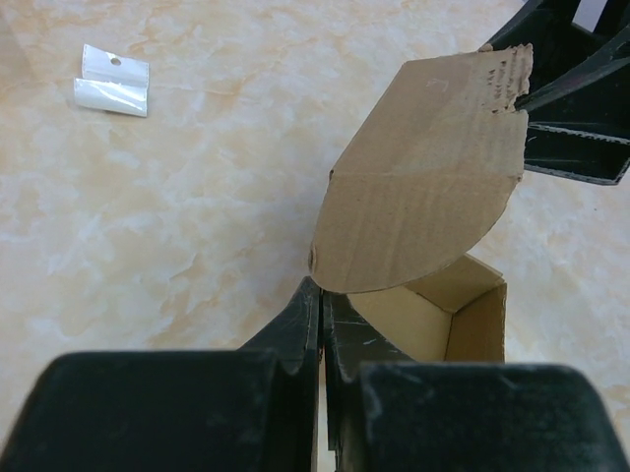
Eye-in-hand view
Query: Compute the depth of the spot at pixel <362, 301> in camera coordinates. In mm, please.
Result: That's 293 mm.
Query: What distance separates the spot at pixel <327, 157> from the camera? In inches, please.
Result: Its depth is about 14.0 in.
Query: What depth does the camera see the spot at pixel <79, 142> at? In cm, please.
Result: Estimated at 29.8 cm.
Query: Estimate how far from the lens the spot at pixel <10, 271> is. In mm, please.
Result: The spot at pixel <10, 271> sits about 245 mm away.
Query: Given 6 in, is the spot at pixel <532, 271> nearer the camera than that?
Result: No.
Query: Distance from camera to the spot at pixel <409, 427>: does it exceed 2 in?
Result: No.
